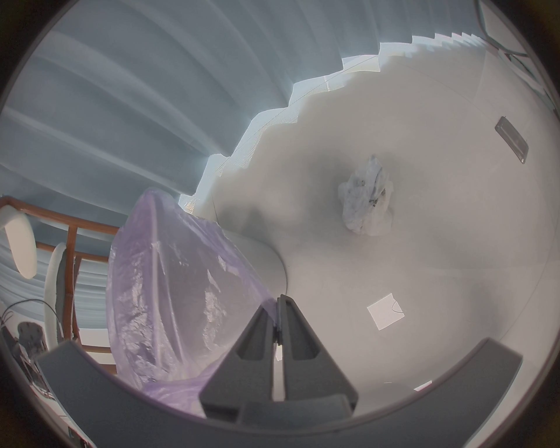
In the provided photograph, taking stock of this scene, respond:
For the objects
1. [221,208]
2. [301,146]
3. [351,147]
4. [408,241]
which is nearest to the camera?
[408,241]

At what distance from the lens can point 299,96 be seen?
404 millimetres

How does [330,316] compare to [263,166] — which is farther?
[263,166]

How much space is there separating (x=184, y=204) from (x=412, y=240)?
0.68m

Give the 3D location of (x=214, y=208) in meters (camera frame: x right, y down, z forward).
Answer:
(-0.203, -0.049, 0.454)

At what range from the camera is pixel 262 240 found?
0.34 m

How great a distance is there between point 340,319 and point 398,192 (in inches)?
9.44

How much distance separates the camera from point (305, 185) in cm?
31.5

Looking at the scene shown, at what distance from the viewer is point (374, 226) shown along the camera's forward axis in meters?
0.20

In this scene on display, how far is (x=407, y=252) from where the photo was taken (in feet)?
0.63

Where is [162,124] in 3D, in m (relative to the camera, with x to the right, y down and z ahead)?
(-0.334, -0.283, 0.313)

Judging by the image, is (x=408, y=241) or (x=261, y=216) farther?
(x=261, y=216)

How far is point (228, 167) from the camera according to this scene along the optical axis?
47.1cm

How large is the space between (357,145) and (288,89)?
275mm

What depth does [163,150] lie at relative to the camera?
0.34m

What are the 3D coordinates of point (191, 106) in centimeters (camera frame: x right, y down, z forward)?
(-20.7, -27.6, 26.6)

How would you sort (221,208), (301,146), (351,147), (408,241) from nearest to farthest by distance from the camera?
(408,241)
(351,147)
(301,146)
(221,208)

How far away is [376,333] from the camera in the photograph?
17.7 centimetres

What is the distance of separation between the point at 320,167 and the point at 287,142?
0.451 feet

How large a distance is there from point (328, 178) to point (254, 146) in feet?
0.89

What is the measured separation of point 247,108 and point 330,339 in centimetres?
61.2

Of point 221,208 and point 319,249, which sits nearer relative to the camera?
point 319,249

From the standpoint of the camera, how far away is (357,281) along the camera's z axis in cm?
22.1
